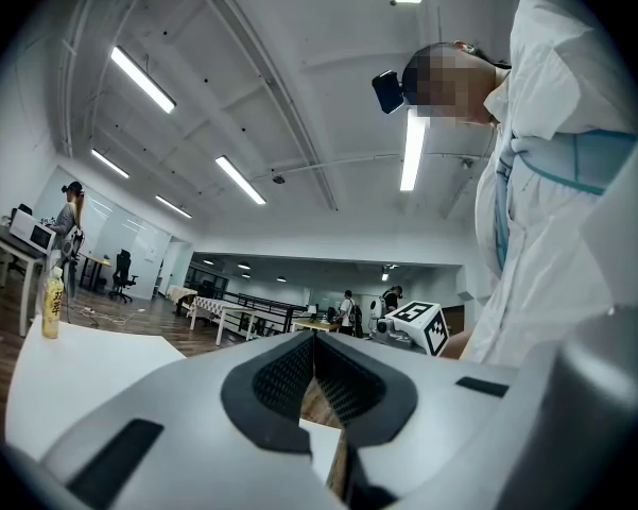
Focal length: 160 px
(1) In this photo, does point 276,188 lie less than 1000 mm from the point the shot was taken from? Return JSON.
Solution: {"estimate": false}
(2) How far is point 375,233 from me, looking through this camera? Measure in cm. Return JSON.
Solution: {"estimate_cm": 325.5}
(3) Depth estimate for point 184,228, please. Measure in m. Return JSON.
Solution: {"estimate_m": 4.464}
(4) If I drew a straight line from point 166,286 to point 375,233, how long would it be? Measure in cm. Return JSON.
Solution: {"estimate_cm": 649.7}
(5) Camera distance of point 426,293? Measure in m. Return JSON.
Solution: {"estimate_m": 4.496}
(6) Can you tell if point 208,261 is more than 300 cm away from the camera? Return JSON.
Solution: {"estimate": true}
